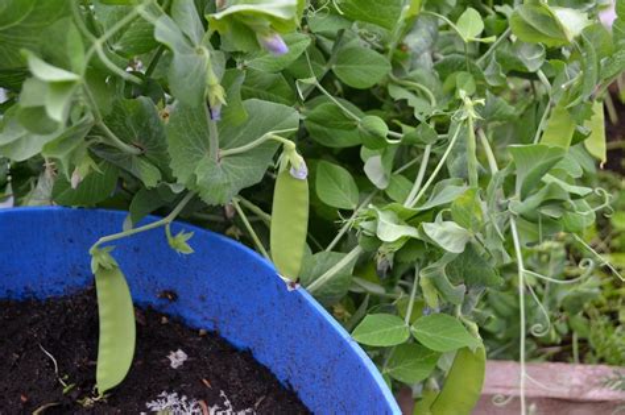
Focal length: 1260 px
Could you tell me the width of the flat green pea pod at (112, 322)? 2 centimetres
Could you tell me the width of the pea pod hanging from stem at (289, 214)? 2 centimetres
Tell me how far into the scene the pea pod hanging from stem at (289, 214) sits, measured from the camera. 66 centimetres
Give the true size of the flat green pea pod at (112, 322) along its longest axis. 8 centimetres
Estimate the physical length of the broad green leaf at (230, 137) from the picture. 7 centimetres
